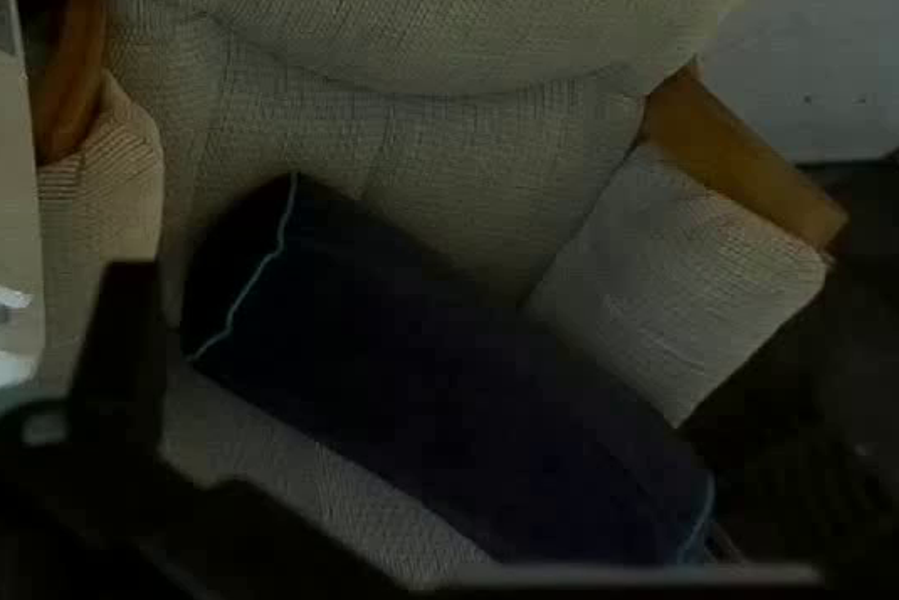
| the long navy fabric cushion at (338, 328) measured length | 18.4 inches |
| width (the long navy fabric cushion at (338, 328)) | 6.4 inches |
